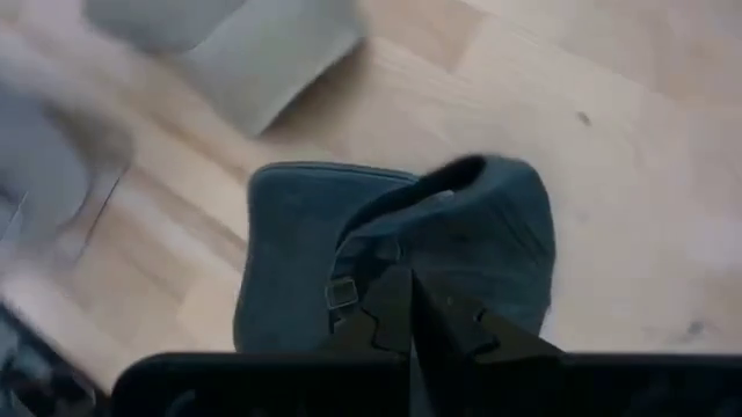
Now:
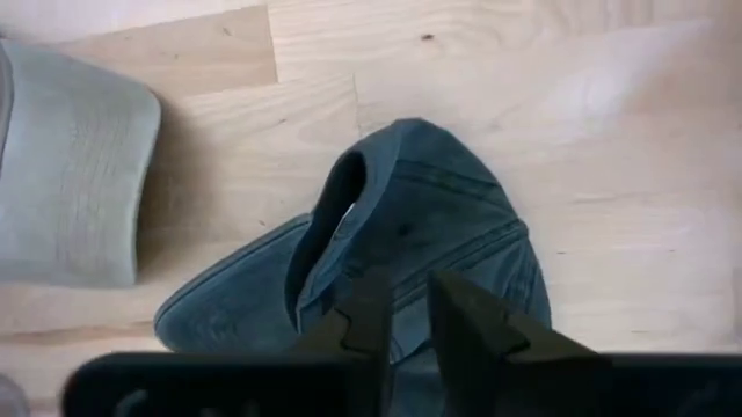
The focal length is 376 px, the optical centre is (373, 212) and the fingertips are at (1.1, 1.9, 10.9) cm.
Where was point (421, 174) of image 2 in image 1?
[503, 210]
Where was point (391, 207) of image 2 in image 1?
[463, 216]
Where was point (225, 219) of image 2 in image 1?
[343, 137]
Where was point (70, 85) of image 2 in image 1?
out of view
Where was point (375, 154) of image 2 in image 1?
[490, 171]
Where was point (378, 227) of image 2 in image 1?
[445, 223]
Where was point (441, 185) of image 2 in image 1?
[510, 228]
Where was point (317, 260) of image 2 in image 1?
[392, 210]
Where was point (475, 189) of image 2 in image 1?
[534, 248]
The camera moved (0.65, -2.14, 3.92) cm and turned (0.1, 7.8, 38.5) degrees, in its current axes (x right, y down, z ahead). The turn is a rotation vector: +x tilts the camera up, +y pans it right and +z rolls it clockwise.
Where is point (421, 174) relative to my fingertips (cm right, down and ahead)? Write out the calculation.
Same point in image 1: (503, 210)
Lens distortion: small
Without the rotation = (503, 210) rotated by (-0.1, -7.8, -38.5) degrees = (424, 149)
Disparity in y = 149 − 174 = -25 px
Pixels from centre = 149 − 212 = -63 px
Depth = (focal length × move down − pixels from centre × move ahead) / disparity = (376 × (-2.14) − (-63) × 3.92) / (-25) = (-804.64 − (-246.96)) / (-25) = -557.68 / (-25) = 22.3 cm
Right of the camera = (x − centre x) × depth / focal length = (421 − 373) × 22.3 / 376 = 2.8 cm
Down from the camera = (y − centre y) × depth / focal length = (174 − 212) × 22.3 / 376 = -2.3 cm
From the fingertips = (right, down, depth) − fingertips = (2.8, -2.3, 22.3) − (1.1, 1.9, 10.9) = (1.7, -4.2, 11.4) cm
Between the fingers? no
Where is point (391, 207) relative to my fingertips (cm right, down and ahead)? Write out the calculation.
Same point in image 1: (463, 216)
Lens distortion: small
Without the rotation = (463, 216) rotated by (-0.1, -7.8, -38.5) degrees = (398, 177)
Disparity in y = 177 − 207 = -30 px
Pixels from centre = 177 − 212 = -35 px
Depth = (focal length × move down − pixels from centre × move ahead) / disparity = (376 × (-2.14) − (-35) × 3.92) / (-30) = (-804.64 − (-137.2)) / (-30) = -667.44 / (-30) = 22.2 cm
Right of the camera = (x − centre x) × depth / focal length = (391 − 373) × 22.2 / 376 = 1.1 cm
Down from the camera = (y − centre y) × depth / focal length = (207 − 212) × 22.2 / 376 = -0.3 cm
From the fingertips = (right, down, depth) − fingertips = (1.1, -0.3, 22.2) − (1.1, 1.9, 10.9) = (0.0, -2.2, 11.3) cm
Between the fingers? no
